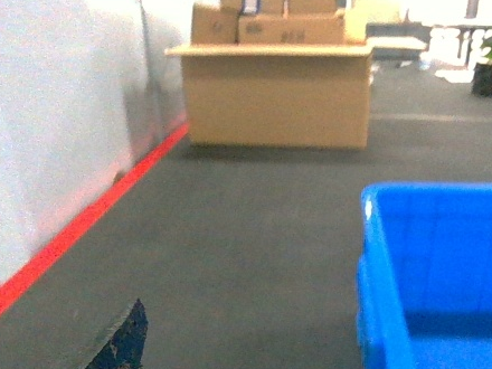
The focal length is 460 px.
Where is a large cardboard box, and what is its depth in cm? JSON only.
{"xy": [263, 28], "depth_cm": 107.1}
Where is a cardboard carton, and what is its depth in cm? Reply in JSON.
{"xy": [214, 25], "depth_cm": 109.4}
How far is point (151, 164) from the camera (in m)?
1.065
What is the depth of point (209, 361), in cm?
48.5
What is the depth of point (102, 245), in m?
0.724
